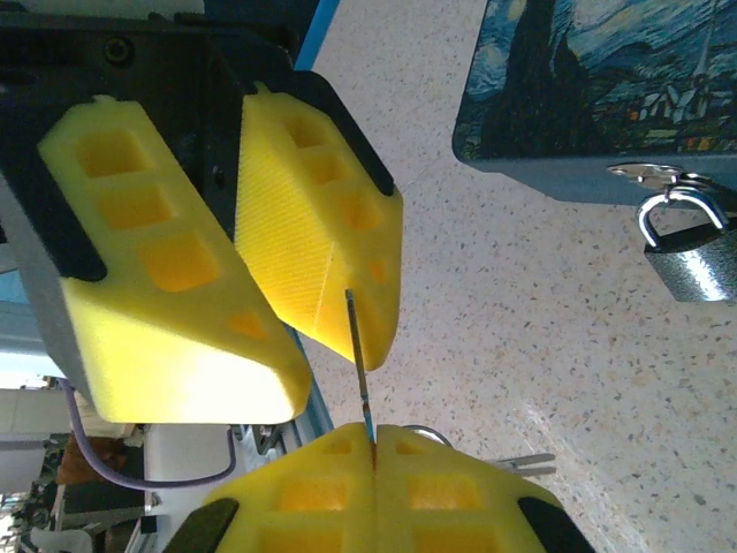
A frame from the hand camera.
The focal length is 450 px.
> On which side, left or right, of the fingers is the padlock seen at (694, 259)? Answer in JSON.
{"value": "right"}
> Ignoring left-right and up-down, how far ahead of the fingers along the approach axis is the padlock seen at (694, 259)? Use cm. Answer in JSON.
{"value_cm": 8.2}
